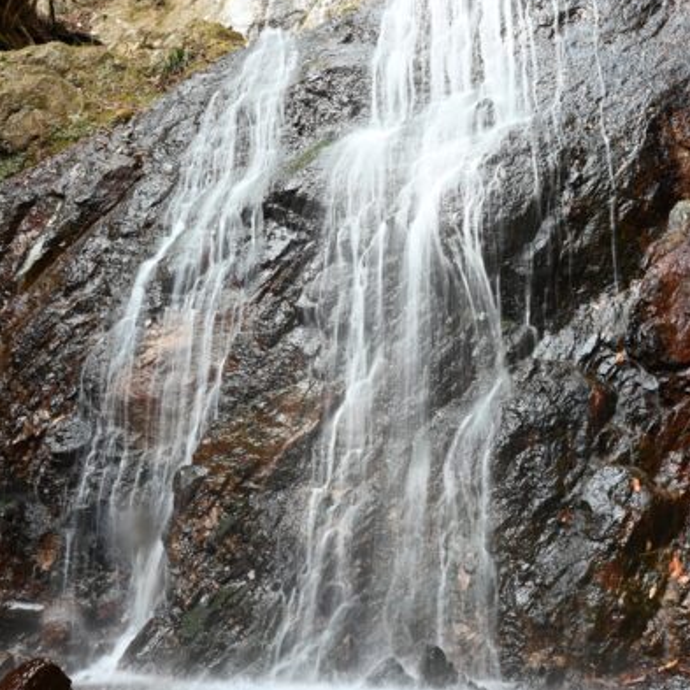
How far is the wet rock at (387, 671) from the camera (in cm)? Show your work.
Endpoints: (366, 679), (413, 677)
Real span ≈ 28.1 cm
Apparent span = √((413 − 366)² + (679 − 677)²) = 47 px
Focal length ≈ 850 px
Distance from the camera = focal length × real span / apparent span = 850 × 28.1 / 47 = 508.2 cm
